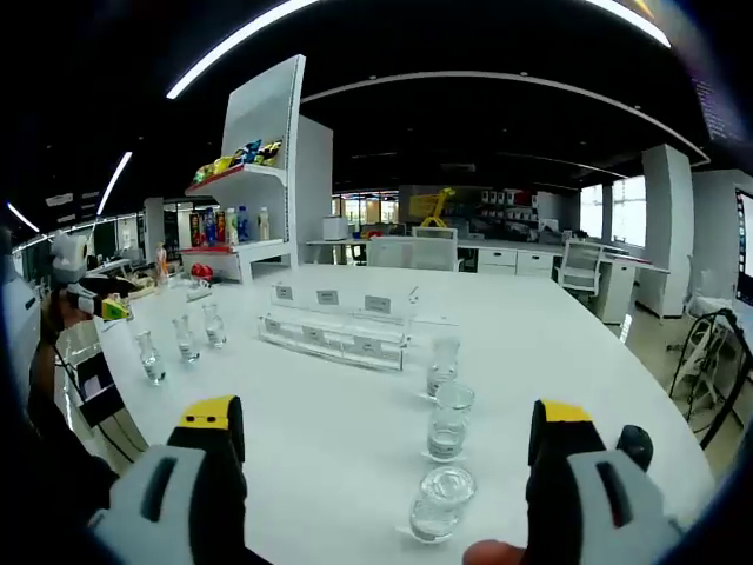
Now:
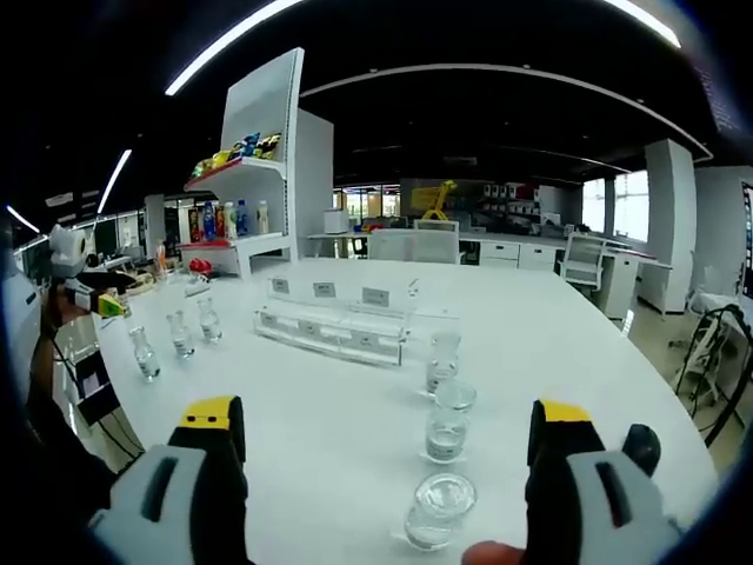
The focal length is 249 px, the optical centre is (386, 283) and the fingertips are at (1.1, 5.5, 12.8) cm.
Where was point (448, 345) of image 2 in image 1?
[448, 350]
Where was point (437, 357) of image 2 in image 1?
[437, 362]
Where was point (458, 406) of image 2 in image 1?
[457, 407]
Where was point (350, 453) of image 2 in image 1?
[354, 453]
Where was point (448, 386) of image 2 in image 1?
[448, 388]
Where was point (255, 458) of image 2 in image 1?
[256, 457]
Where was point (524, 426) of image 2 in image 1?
[524, 426]
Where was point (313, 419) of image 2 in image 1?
[318, 421]
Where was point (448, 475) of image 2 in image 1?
[450, 468]
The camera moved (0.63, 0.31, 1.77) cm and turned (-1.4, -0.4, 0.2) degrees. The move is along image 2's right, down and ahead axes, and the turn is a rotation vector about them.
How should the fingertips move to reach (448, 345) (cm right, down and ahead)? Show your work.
In image 1: (448, 350)
Lens distortion: small
With the camera's turn undone = (448, 350) rotated by (1.4, 0.4, -0.2) degrees = (450, 343)
Shift in x = 450 − 448 = 2 px, too small to triangulate
Depth by eye ≈ 29.6 cm
Right of the camera ≈ 7.8 cm
Down from the camera ≈ 7.7 cm
From the fingertips = (right, down, depth) − fingertips = (7.8, 7.7, 29.6) − (1.1, 5.5, 12.8) = (6.7, 2.2, 16.8) cm
Between the fingers? no
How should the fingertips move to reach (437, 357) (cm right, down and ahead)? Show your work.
In image 1: (437, 362)
Lens distortion: small
With the camera's turn undone = (437, 362) rotated by (1.4, 0.4, -0.2) degrees = (439, 355)
Shift in x = 439 − 437 = 2 px, too small to triangulate
Depth by eye ≈ 30.7 cm
Right of the camera ≈ 6.5 cm
Down from the camera ≈ 9.6 cm
From the fingertips = (right, down, depth) − fingertips = (6.5, 9.6, 30.7) − (1.1, 5.5, 12.8) = (5.4, 4.1, 17.9) cm
Between the fingers? no
